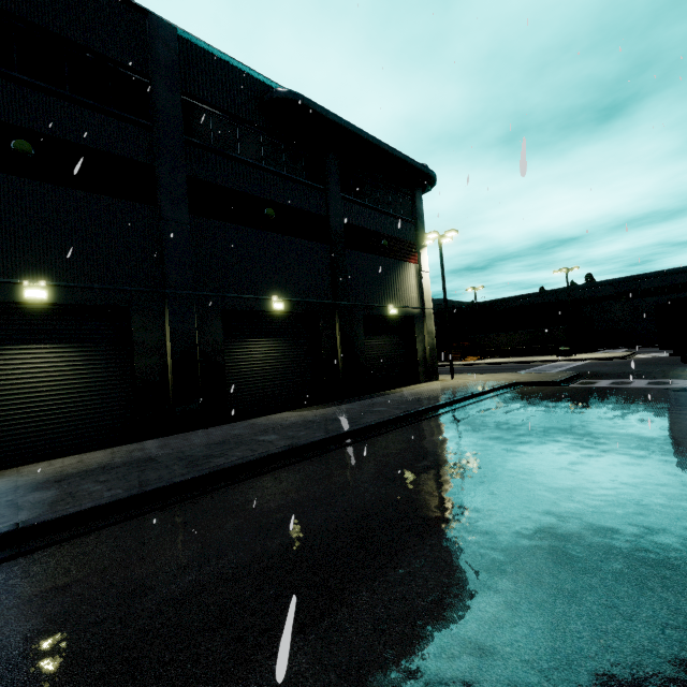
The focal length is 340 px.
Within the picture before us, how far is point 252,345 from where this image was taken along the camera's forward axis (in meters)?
14.5

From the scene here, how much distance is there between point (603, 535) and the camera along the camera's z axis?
4215 mm

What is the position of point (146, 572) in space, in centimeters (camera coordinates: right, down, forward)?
(-242, 281, 421)

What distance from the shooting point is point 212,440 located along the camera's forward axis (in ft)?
33.5

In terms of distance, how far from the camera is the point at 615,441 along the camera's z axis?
7.82m

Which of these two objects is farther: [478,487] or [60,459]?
[60,459]

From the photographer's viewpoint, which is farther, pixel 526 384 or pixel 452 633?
pixel 526 384

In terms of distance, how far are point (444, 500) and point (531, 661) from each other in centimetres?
290

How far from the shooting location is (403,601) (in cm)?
338

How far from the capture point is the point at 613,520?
454cm

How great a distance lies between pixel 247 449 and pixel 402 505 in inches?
188

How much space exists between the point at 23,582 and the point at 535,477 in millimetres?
7659

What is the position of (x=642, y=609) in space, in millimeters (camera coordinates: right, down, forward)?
(2650, 2355, 3045)

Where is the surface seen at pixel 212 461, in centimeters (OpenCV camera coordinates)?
(-306, 274, 800)

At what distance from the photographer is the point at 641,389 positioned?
14672 millimetres

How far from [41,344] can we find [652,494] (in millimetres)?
14322

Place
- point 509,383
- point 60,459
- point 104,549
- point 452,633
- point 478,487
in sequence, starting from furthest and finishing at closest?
point 509,383 > point 60,459 > point 478,487 > point 104,549 > point 452,633

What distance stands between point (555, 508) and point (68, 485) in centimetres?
897

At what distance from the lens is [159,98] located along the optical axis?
40.0ft

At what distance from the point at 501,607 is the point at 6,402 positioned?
1225cm

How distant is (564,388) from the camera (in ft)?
55.2

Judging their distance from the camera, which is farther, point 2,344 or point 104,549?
point 2,344

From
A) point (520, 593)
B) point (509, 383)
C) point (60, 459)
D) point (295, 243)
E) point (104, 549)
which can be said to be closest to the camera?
point (520, 593)
